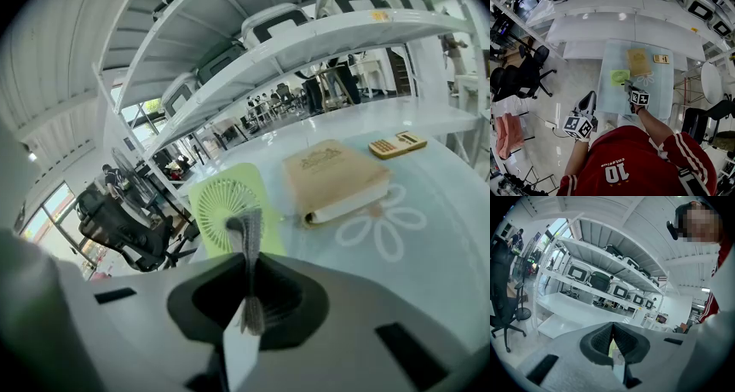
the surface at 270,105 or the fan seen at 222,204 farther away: The surface at 270,105
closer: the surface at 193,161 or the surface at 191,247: The surface at 191,247
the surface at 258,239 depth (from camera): 0.10m
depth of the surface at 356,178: 0.16m
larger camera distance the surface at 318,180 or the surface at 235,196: The surface at 318,180
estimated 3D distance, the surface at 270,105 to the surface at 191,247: 4.79m
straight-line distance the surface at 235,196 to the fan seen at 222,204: 0.02m
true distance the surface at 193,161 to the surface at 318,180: 4.79m
